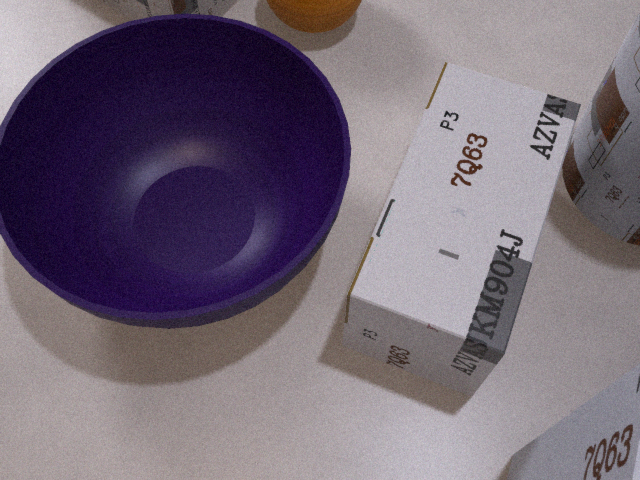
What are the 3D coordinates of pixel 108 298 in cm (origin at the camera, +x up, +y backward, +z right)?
(-2.8, -33.7, -10.0)

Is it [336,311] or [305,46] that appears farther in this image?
[305,46]

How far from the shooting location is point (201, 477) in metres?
0.327

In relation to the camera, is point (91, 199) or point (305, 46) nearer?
point (91, 199)

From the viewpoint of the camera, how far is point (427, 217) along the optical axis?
12.12 inches

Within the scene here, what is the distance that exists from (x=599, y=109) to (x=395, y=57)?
138 millimetres

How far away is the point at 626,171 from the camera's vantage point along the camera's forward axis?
13.12 inches

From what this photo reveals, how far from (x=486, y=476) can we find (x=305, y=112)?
7.72 inches

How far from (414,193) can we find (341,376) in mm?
98

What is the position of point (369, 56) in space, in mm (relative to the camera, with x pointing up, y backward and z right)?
(112, -435, 30)

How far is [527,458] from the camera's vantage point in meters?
0.299

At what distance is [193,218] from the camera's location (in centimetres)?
38.2

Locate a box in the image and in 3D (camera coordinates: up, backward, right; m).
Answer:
(460, 230), at (0.004, -0.305, 0.060)

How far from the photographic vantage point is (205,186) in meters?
0.391

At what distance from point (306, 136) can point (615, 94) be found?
0.486 ft

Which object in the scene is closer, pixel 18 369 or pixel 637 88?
pixel 637 88

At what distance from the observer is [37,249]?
0.328 m

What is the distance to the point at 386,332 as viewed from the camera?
31.3 cm
